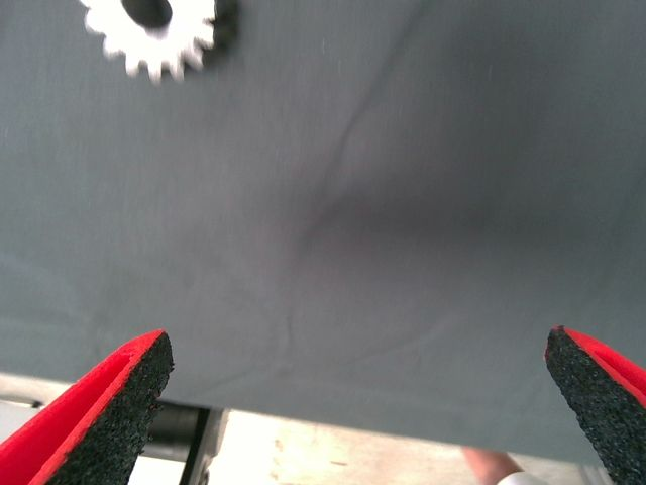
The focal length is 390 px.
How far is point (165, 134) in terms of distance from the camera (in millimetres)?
159

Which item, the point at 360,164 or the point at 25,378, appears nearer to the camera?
the point at 360,164

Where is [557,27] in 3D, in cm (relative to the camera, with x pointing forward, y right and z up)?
(13.0, 7.9, 7.5)

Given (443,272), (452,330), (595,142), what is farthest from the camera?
(452,330)

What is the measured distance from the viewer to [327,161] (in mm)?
163

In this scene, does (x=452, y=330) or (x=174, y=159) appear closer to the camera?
(x=174, y=159)

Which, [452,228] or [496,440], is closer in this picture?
[452,228]

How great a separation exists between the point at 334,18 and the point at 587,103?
0.323 feet

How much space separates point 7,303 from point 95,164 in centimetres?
11.7

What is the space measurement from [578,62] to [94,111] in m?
0.184

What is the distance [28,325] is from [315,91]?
0.218 m

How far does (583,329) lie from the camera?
8.17 inches

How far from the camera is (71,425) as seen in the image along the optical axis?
65 mm

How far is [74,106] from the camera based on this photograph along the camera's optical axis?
0.155m

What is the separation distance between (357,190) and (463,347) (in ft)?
0.379

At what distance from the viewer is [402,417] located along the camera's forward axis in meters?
0.263

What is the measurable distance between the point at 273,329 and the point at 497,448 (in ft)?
0.624

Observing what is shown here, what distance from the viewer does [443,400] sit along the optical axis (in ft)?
0.819

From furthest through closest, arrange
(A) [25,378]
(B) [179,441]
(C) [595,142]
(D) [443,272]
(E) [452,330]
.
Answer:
(B) [179,441] → (A) [25,378] → (E) [452,330] → (D) [443,272] → (C) [595,142]

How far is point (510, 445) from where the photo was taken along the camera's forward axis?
0.899 feet

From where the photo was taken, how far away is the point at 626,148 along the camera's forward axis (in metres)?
0.152

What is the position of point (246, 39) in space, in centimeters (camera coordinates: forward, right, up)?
(13.8, -2.8, 7.5)

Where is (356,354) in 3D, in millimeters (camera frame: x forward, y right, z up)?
(229, 18, -61)
